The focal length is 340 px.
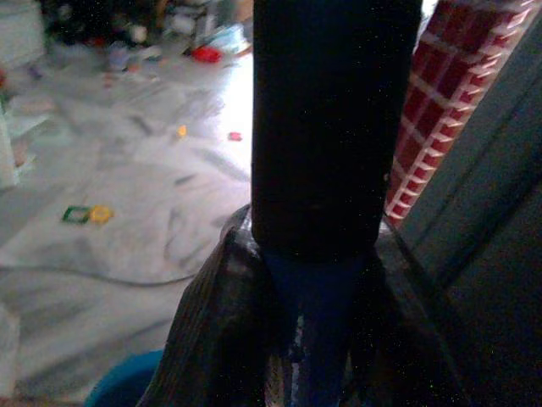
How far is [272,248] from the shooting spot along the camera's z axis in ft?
0.205

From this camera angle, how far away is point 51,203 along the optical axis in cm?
86.7

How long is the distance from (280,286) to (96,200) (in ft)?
3.152

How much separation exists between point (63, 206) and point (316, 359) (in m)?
0.962

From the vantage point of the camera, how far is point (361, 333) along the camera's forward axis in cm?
6.6

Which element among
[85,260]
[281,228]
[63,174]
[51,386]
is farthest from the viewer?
[63,174]

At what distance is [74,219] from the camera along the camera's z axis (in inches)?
33.40

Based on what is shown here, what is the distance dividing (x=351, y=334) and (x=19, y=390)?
27.26 inches

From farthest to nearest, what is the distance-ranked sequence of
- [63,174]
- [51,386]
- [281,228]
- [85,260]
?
[63,174] > [85,260] > [51,386] > [281,228]

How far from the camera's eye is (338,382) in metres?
0.078

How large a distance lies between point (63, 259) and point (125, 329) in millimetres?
242

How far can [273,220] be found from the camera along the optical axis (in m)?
0.061

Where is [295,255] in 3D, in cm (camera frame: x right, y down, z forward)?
(0.4, 1.0, 6.1)

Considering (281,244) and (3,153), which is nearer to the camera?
(281,244)

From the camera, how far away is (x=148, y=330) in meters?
0.666

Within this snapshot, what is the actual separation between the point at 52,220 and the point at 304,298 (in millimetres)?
940

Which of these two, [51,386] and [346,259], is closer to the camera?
[346,259]

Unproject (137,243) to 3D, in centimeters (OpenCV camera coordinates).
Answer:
(-33.0, 10.6, 83.6)

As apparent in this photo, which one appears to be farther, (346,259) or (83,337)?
(83,337)

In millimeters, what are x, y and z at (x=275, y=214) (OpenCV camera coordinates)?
(1, 3, 60)

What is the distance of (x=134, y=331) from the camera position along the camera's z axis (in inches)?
25.82

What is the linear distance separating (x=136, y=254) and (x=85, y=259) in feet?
0.359

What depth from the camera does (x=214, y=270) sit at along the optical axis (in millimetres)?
61
